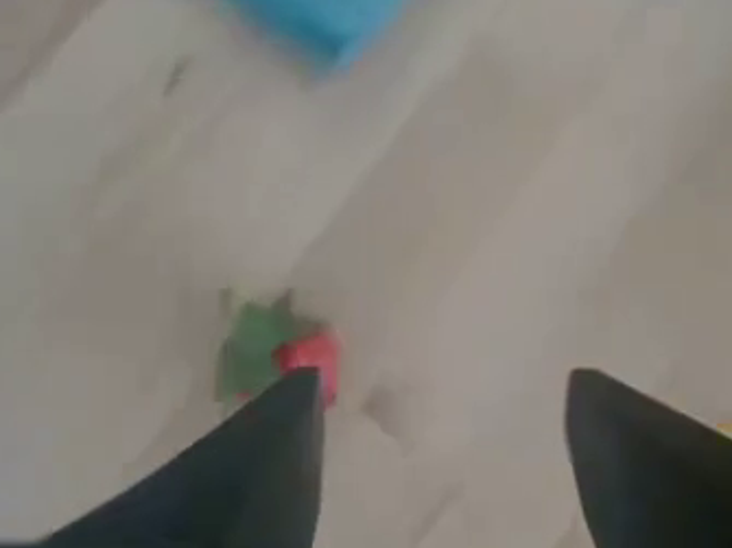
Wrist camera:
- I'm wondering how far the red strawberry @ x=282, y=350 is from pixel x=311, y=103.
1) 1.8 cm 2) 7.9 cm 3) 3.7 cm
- 2
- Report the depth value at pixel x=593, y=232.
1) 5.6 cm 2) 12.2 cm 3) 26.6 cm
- 3
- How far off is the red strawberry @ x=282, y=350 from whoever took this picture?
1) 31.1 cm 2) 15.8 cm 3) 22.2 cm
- 3
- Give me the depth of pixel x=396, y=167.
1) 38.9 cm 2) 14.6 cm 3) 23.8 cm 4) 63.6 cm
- 3
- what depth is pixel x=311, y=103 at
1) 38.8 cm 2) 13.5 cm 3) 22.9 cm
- 3
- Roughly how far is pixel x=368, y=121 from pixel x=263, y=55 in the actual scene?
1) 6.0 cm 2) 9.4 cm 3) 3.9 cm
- 3
